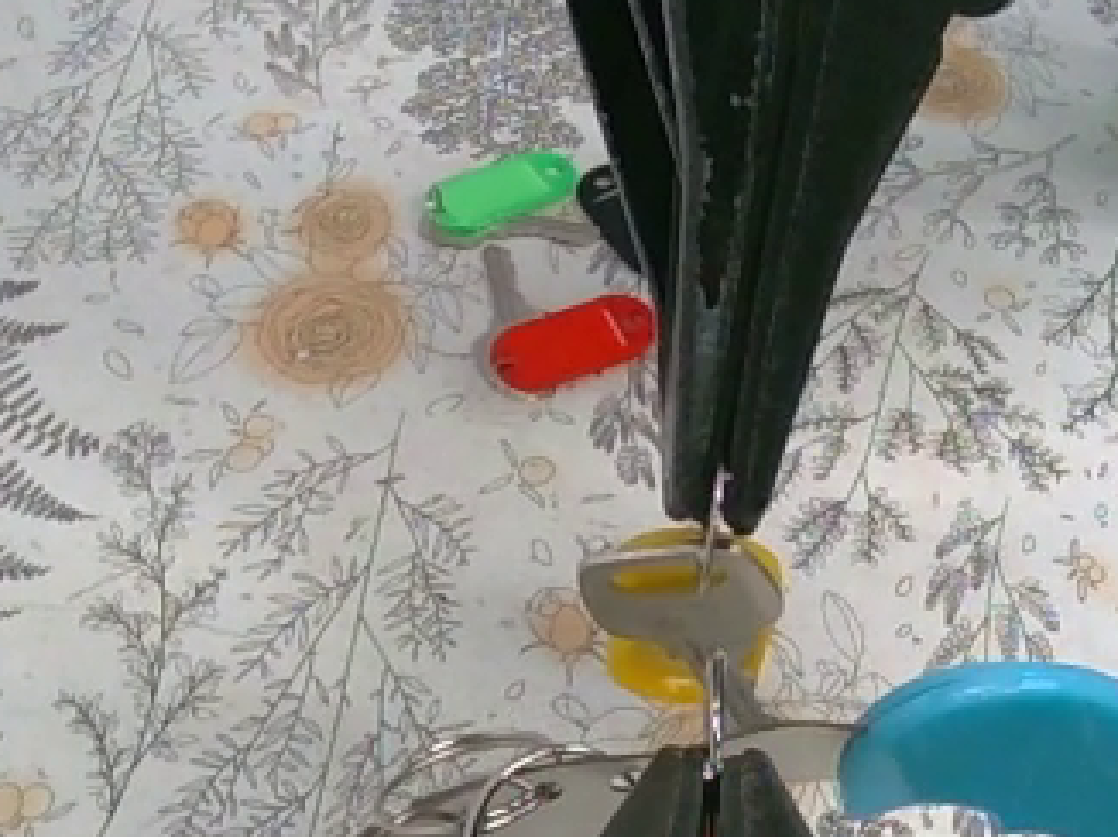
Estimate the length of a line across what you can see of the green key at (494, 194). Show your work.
Physical size ≈ 4.6 cm
Endpoints: (435, 220), (571, 162)
Apparent size = √((571 − 435)² + (220 − 162)²) = 148 px
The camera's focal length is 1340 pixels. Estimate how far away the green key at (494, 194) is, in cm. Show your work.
Distance = focal length × physical size ÷ apparent size = 1340 × 4.6 ÷ 148 = 41.6 cm
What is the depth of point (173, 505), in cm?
33.8
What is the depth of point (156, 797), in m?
0.299
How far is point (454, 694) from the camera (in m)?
0.317
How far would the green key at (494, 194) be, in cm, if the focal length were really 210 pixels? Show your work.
Distance = focal length × physical size ÷ apparent size = 210 × 4.6 ÷ 148 = 6.5 cm
